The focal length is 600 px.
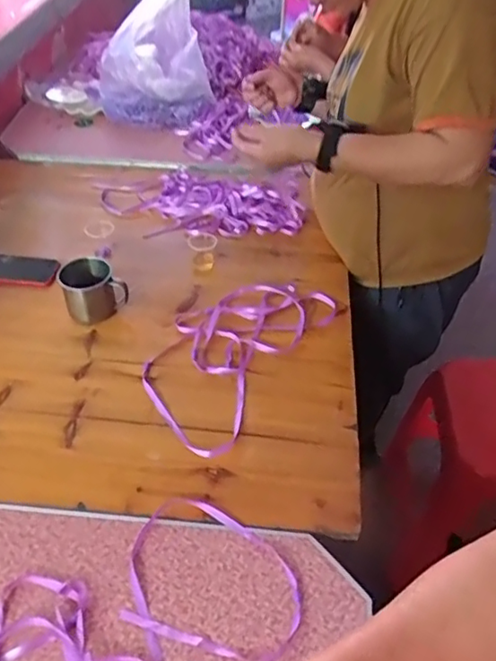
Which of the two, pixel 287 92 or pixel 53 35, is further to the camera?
pixel 53 35

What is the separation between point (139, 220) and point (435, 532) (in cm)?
83.4

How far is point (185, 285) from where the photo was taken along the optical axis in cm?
109.2

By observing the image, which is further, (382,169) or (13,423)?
(382,169)

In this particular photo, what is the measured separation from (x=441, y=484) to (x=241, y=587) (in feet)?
1.927

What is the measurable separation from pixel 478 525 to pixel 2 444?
2.704 ft

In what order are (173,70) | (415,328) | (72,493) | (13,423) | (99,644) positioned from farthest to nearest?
(173,70)
(415,328)
(13,423)
(72,493)
(99,644)

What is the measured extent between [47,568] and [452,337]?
52.12 inches

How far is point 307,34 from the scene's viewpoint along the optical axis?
1781 mm

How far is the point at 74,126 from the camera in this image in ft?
4.935

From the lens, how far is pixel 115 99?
1.474 m

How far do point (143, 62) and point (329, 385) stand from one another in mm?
994

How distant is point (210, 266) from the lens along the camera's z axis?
42.93 inches

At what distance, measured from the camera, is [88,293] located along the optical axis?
935 mm

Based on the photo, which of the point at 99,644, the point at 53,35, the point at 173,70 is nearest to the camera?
the point at 99,644

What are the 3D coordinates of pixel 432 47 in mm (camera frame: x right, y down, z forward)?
(284, -436, 919)

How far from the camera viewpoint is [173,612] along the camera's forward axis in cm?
64.1

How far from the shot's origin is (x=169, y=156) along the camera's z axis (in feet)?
4.820

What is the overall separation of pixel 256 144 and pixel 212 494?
1.719ft

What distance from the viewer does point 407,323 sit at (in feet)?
3.609

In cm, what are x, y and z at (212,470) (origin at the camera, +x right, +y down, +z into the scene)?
(-4.7, 18.1, 77.2)

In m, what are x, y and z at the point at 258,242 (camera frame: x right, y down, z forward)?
(0.021, -0.172, 1.165)

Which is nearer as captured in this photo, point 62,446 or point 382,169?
point 62,446
